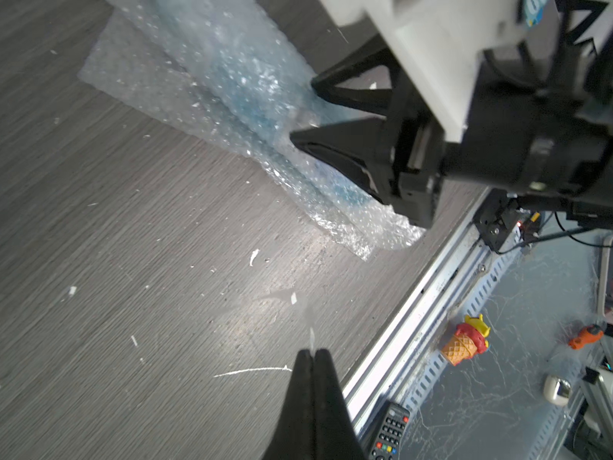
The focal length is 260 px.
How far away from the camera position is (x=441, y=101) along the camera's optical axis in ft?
0.316

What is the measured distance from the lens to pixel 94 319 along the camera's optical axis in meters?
0.198

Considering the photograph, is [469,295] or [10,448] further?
[469,295]

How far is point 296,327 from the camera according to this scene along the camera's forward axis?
27.1 cm

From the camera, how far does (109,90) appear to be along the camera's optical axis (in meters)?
0.185

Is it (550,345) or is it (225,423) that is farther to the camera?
(550,345)

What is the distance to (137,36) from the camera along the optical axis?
0.615 feet

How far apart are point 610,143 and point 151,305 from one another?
0.931 ft

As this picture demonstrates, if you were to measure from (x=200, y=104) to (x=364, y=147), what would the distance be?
0.154 m

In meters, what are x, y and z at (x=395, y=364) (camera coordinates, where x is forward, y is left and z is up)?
(0.336, -0.116, -0.162)

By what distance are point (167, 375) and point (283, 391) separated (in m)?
0.115

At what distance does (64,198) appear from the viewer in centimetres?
18.3

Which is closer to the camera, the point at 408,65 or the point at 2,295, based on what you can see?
the point at 408,65

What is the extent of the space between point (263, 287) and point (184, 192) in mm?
108

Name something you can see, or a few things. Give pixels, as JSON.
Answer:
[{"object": "wine bottle", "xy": [252, 107]}]

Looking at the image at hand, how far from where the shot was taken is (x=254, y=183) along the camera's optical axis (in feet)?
0.774

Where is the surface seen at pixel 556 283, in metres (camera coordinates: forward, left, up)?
(0.482, -0.467, -0.094)

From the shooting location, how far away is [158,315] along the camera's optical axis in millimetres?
215
